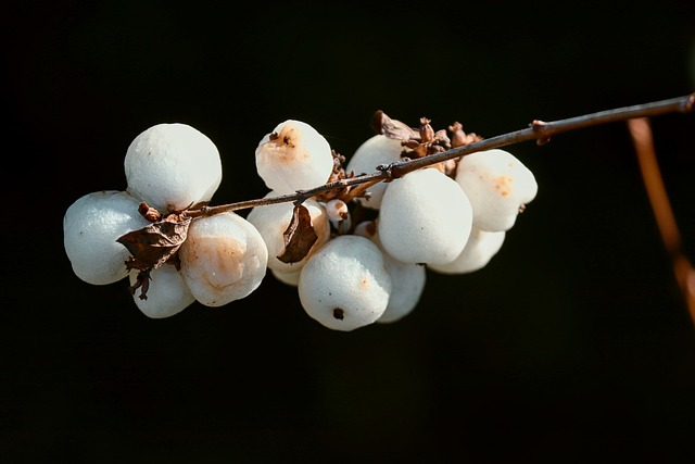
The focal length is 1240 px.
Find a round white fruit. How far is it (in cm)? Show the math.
Location: (399, 278)
Endpoints: (373, 221), (411, 311)
Size in the image = √((411 - 373)² + (311 - 221)²) = 98 px
Actual size ≈ 1.2 cm
Depth = focal length · actual size / size in the image = 1240 · 1.2 / 98 = 15.2 cm
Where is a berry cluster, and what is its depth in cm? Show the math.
Location: (299, 234)
Endpoints: (64, 234), (533, 195)
Size in the image = √((533 - 64)² + (234 - 195)²) = 471 px
Actual size ≈ 5.3 cm
Depth = focal length · actual size / size in the image = 1240 · 5.3 / 471 = 14.0 cm
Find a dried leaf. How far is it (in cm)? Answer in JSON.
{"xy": [155, 242], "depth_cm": 13.1}
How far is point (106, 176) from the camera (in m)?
0.20
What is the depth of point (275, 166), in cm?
13.7
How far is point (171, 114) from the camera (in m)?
0.20
